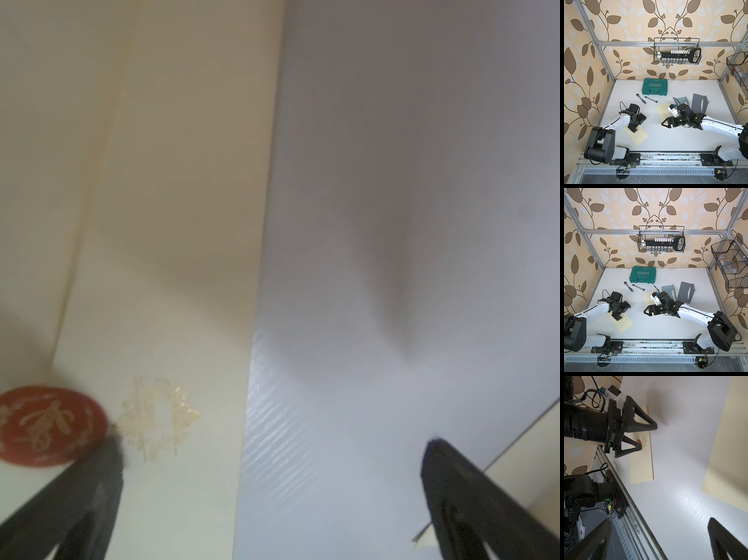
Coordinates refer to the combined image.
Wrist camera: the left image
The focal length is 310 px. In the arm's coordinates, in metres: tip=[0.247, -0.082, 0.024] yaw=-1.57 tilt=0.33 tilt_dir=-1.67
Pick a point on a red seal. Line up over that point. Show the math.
Red seal: pixel (41, 427)
Spot straight below the gripper: (256, 405)
Error right in the image ~ -0.062 m
Error up in the image ~ 0.014 m (measured parallel to the ground, though from here the point appears below the landing spot)
Image right, in the arm's axes = (cos(yaw), sin(yaw)) = (cos(-1.57), sin(-1.57)) = (0.001, -1.000)
Image up, in the arm's axes = (-sin(yaw), cos(yaw)) = (1.000, 0.001)
Move = error right * image right + error up * image up = -0.062 * (0.001, -1.000) + 0.014 * (1.000, 0.001) = (0.014, 0.062) m
Target = tip + move = (0.247, -0.082) + (0.014, 0.062) = (0.261, -0.020) m
Distance to move = sqrt(0.014**2 + 0.062**2) = 0.064 m
Already lined up (within 0.02 m)? 0.064 >= 0.02, so no
